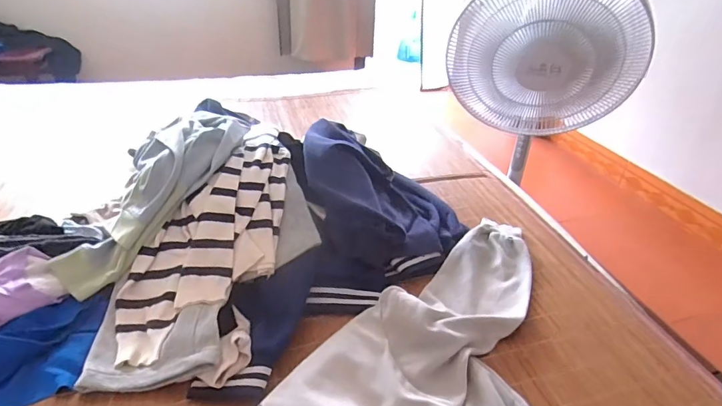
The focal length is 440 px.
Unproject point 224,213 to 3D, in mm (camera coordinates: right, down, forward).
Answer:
(-240, 19, 786)

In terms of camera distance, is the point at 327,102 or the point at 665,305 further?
the point at 665,305

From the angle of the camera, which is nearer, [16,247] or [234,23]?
[16,247]

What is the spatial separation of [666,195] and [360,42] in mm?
1796

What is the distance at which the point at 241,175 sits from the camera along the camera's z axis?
0.818 meters

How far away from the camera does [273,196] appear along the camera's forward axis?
2.666ft

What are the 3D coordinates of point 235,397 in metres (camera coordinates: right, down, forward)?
(-0.170, 0.264, 0.612)

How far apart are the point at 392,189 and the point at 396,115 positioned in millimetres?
584

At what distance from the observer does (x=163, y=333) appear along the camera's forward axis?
2.197 ft

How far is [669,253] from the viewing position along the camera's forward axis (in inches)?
71.40

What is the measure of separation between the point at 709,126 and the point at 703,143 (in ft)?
0.250

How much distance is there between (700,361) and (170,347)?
80.0 centimetres

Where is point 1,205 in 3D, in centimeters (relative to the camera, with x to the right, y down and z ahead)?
(-77.5, 0.4, 98.5)

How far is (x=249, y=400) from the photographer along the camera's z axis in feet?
1.989

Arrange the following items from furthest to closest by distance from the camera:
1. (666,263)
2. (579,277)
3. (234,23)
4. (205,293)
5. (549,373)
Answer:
(234,23) → (666,263) → (579,277) → (205,293) → (549,373)

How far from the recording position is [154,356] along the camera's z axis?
0.641 meters

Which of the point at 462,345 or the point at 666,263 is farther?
the point at 666,263

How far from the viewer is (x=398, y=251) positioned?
82.1cm

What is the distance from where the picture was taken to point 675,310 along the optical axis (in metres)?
1.796

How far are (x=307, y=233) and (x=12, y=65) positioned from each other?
201.5cm

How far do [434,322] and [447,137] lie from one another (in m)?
0.844

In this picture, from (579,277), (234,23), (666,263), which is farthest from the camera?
(234,23)

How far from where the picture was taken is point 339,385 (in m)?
0.605
